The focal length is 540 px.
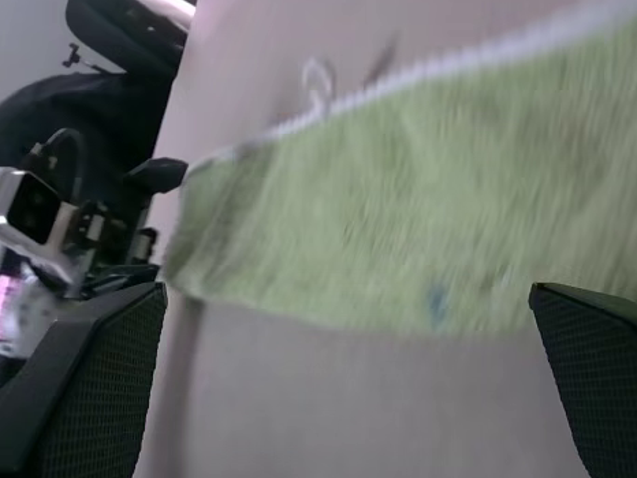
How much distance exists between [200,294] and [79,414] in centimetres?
33.1

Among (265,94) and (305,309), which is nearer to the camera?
(305,309)

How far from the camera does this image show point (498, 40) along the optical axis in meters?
0.209

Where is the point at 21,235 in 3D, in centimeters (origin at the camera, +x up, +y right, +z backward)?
(0.2, -18.4, -32.5)

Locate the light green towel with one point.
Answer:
(464,215)

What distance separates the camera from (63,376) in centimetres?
6.2

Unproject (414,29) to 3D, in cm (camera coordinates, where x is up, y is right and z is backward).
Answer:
(10.0, 4.6, -26.0)

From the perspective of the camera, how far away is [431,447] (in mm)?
189

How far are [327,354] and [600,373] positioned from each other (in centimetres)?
17.6

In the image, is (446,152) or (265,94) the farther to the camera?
(265,94)

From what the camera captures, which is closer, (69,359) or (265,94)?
(69,359)

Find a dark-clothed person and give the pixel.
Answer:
[64,119]

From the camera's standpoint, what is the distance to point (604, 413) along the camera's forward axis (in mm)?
81

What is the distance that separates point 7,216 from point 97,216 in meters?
0.061

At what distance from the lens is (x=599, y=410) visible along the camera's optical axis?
8.2 centimetres

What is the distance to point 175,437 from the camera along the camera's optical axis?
1.178 feet

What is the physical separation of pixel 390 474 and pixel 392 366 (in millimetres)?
40

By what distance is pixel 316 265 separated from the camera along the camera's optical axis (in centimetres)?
27.3

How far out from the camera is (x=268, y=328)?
29.9 cm
